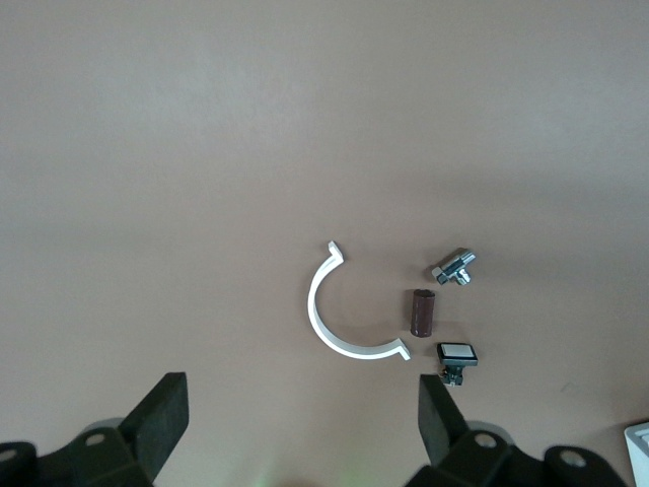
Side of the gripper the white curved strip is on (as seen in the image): right
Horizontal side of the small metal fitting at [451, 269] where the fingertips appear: left
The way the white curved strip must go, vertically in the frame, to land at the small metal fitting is up.
